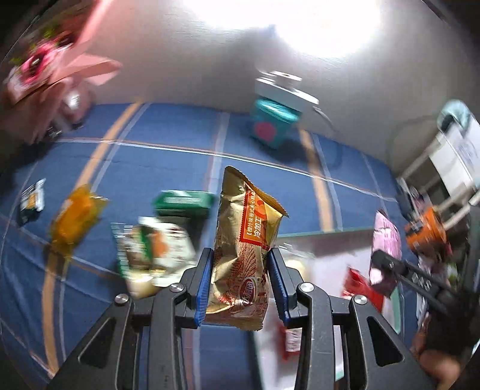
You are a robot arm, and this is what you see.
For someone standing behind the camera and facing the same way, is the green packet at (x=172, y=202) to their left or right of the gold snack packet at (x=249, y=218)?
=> Left.
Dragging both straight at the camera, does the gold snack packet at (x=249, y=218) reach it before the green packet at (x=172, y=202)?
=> Yes.
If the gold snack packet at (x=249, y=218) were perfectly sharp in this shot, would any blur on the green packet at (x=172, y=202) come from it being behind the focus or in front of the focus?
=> Behind the focus.
